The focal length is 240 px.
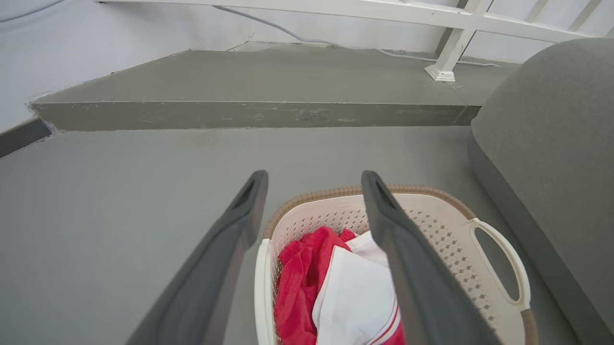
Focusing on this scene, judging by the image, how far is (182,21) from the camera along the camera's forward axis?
23.47 inches

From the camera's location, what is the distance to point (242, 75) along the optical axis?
23.04 inches

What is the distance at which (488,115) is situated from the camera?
18.14 inches

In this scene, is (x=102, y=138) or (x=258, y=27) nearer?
(x=102, y=138)

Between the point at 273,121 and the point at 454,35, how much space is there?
56.8 centimetres

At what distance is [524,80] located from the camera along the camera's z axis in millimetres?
395

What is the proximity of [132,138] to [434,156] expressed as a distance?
0.71 metres

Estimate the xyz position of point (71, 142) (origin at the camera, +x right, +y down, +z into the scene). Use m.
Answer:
(-0.506, -0.046, 0.483)

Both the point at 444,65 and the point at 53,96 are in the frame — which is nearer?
the point at 53,96

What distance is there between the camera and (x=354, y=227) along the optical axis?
0.39 meters

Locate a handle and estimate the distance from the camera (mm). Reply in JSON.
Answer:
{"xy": [261, 287], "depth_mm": 209}

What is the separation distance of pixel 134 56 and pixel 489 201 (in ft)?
2.94

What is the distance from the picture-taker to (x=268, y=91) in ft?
1.82

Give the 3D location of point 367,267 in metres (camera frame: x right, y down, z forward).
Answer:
(0.086, 0.143, 0.320)

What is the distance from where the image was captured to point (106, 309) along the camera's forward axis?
0.31 m

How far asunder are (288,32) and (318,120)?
362 millimetres

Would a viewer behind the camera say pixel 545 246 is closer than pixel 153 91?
Yes

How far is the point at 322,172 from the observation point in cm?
51.0
